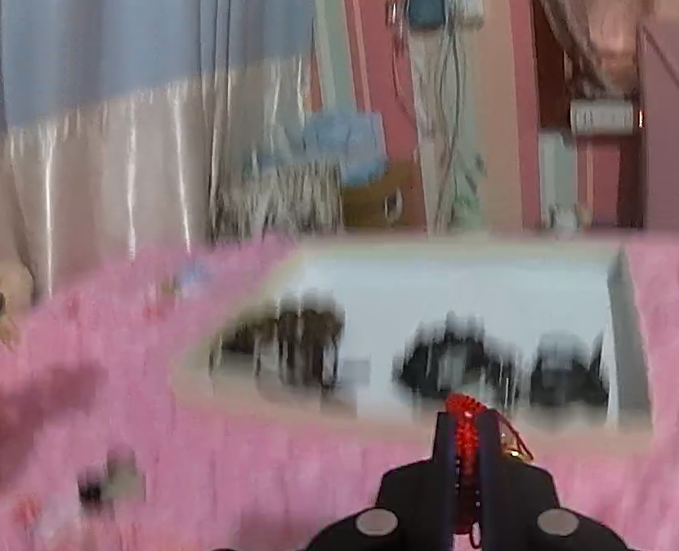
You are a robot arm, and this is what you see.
Checking: how far is the surface at (628, 357) from my camera right now? -> 30.3 centimeters.
closest to cam between the surface at (277, 343) and the surface at (93, 215)? -> The surface at (277, 343).
The surface at (292, 529) and the surface at (569, 63): which of them is farther from the lens? -> The surface at (569, 63).
Please determine how far apart the surface at (515, 371) and the surface at (628, 357) are. -> 8.3 centimeters.
